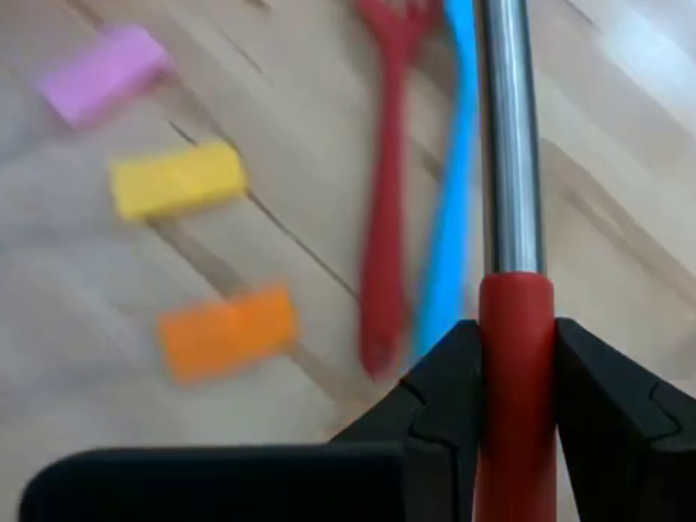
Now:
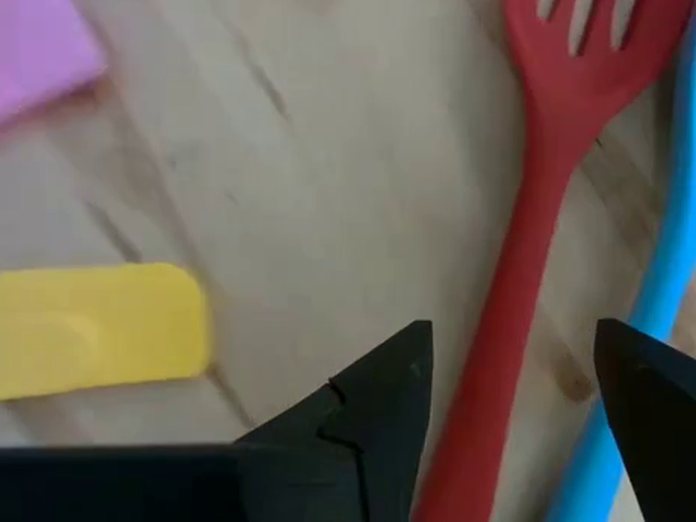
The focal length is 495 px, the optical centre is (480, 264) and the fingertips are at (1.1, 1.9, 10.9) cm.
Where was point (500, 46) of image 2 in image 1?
[360, 18]
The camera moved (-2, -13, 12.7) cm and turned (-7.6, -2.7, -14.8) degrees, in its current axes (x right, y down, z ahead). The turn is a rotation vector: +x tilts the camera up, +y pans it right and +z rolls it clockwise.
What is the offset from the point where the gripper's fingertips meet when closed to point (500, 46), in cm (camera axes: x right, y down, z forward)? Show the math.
Match in image 1: (360, 18)
Lens distortion: small
With the camera's turn undone = (360, 18) rotated by (7.6, 2.7, 14.8) degrees = (456, -89)
Shift in y = -89 - 46 = -135 px
Pixels from centre = -89 - 264 = -353 px
Depth = (focal length · move down - pixels from centre · move ahead) / shift = (495 · (-13) - (-353) · 12.7) / (-135) = (-6435 - (-4483.1)) / (-135) = -1951.9 / (-135) = 14.5 cm
Right of the camera = (x - centre x) · depth / focal length = (500 - 480) · 14.5 / 495 = 0.6 cm
Down from the camera = (y - centre y) · depth / focal length = (46 - 264) · 14.5 / 495 = -6.4 cm
Offset = (right, down, depth) - fingertips = (0.6, -6.4, 14.5) - (1.1, 1.9, 10.9) = (-0.5, -8.3, 3.6) cm
Would closing now pinch that exact spot? no
